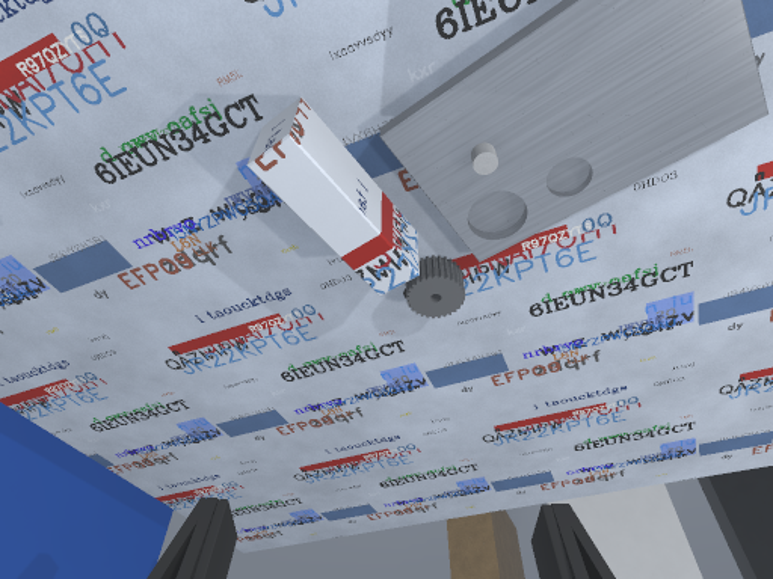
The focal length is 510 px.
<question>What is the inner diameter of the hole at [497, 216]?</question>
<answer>about 3 centimetres</answer>
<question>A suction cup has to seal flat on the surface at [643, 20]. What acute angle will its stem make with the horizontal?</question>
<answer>about 90°</answer>
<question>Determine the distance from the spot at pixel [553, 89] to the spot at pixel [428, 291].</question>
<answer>about 11 centimetres</answer>
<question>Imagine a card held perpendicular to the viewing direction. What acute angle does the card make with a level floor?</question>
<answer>about 43°</answer>
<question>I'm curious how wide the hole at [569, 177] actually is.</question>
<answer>about 2 centimetres</answer>
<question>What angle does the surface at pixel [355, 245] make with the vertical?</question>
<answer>about 90°</answer>
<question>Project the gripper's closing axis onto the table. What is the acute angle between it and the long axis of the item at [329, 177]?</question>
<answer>about 53°</answer>
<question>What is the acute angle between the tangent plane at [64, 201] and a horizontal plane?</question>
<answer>about 0°</answer>
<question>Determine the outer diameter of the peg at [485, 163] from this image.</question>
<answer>about 1 centimetre</answer>
